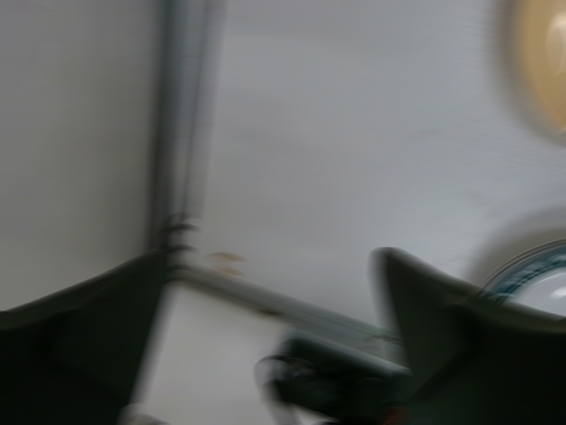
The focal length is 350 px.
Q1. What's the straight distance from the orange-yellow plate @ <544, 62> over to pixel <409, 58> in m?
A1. About 0.091 metres.

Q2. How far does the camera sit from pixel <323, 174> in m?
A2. The depth is 0.328 metres.

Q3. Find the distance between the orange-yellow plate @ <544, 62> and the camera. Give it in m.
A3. Depth: 0.242 metres.

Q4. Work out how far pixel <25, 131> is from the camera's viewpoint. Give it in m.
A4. I'd say 0.251 metres.

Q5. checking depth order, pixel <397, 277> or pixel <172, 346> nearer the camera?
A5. Going with pixel <397, 277>.

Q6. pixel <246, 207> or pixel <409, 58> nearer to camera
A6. Pixel <409, 58> is nearer the lens.

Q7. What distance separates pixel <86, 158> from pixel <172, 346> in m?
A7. 0.273 metres or so.

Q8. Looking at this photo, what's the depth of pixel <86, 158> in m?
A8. About 0.317 metres from the camera.

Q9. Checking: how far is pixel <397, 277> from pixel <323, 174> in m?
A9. The distance is about 0.213 metres.

